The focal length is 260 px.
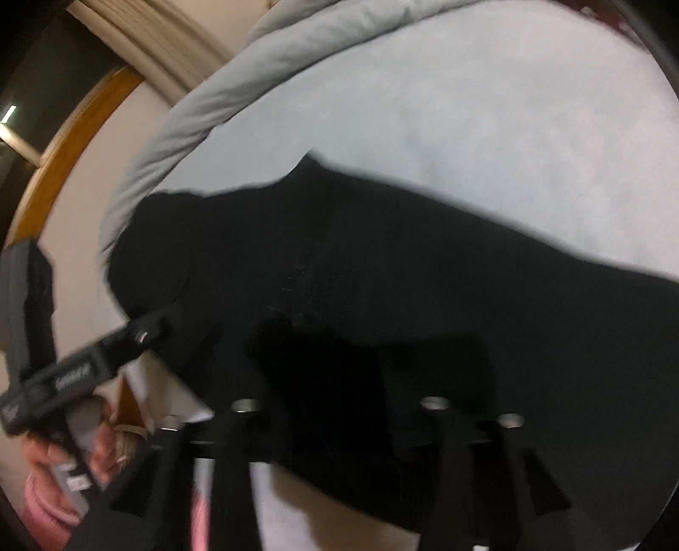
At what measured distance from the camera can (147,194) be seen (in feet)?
1.52

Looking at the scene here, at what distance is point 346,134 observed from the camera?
0.26 m

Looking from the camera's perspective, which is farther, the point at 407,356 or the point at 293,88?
the point at 293,88

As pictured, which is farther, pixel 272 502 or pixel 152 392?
pixel 152 392

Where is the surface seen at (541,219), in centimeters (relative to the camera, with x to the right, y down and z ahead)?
(14.1, -4.9, 13.8)

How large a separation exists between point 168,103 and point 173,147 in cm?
77.8

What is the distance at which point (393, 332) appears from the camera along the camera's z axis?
0.14 m

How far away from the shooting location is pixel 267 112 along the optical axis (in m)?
0.38

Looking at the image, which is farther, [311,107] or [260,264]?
[311,107]

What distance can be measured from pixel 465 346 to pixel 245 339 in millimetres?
147

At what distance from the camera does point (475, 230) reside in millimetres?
153

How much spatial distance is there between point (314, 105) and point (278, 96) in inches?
6.22

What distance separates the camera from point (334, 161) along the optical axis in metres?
0.24

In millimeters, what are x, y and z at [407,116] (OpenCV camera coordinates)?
(73, -187, 231)

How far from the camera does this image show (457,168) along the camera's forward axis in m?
0.18

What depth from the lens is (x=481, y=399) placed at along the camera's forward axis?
0.11m

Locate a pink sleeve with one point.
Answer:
(40,504)

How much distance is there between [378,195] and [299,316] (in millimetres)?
112
